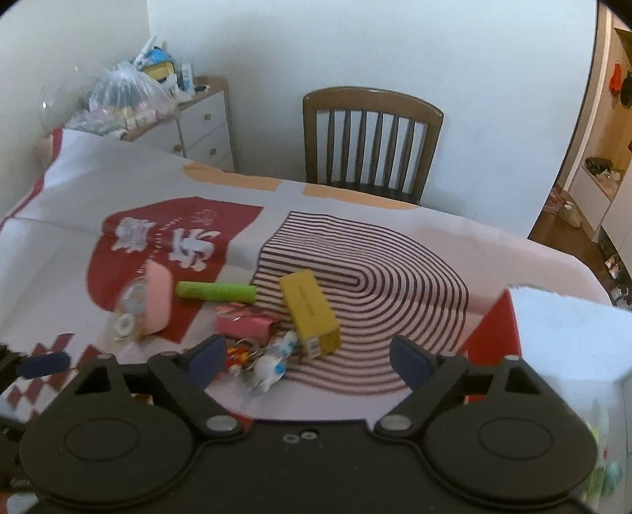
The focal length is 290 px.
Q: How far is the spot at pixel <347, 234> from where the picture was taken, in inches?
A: 13.6in
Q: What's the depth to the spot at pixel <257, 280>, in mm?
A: 295mm
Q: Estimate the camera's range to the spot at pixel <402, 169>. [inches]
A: 38.5in
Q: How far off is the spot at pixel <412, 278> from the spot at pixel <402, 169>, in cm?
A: 82.0cm
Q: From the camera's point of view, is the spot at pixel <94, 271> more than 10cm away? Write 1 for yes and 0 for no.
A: 1
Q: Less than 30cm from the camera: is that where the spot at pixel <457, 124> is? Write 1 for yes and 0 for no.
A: 0
